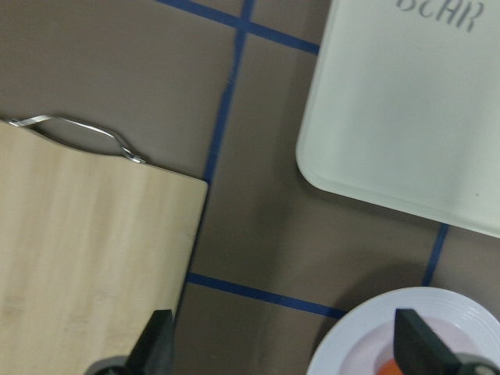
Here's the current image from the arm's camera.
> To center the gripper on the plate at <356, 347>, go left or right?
right
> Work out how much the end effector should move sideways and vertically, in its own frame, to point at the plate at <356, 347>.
right: 97 mm; down: 131 mm
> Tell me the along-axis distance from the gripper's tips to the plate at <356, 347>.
approximately 204 mm
